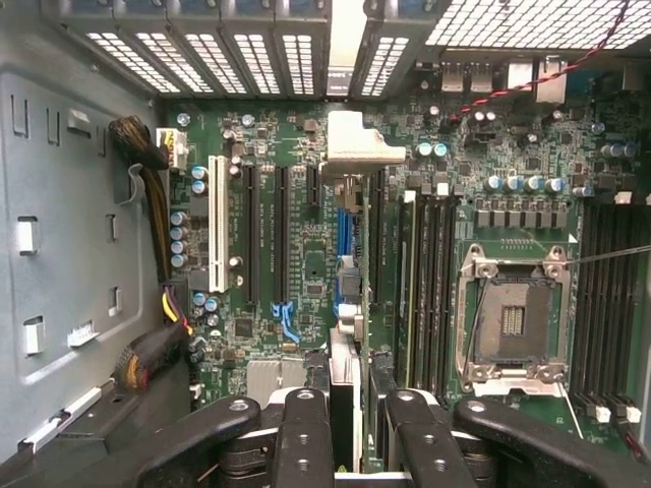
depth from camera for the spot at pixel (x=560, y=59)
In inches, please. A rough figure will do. 9 in
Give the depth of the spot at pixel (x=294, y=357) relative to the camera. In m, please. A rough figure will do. 0.27 m
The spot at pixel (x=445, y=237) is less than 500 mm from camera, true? yes
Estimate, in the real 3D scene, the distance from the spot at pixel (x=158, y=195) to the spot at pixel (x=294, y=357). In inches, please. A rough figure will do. 5 in
